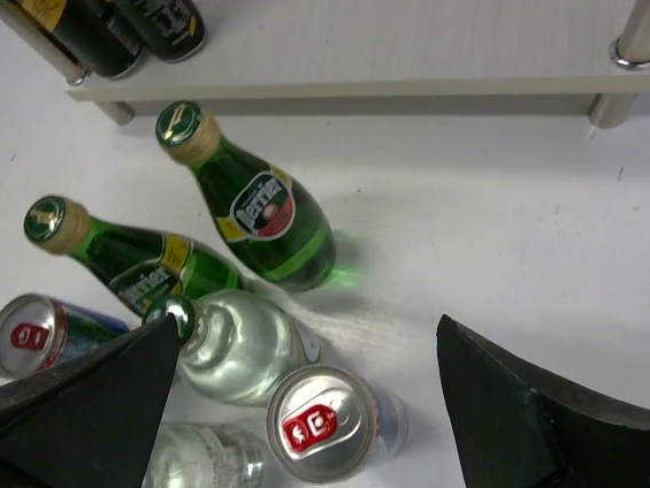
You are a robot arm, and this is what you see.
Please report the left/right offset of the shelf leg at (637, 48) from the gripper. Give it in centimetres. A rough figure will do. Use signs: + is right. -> 20
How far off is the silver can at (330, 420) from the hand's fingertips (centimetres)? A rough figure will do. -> 7
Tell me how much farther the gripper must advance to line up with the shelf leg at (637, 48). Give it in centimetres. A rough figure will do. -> 21
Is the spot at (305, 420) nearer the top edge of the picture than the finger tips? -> no
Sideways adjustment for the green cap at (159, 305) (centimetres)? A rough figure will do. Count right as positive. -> -7
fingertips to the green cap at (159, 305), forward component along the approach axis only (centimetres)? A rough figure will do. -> 4
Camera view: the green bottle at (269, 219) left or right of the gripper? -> left
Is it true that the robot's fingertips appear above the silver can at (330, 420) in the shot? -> yes
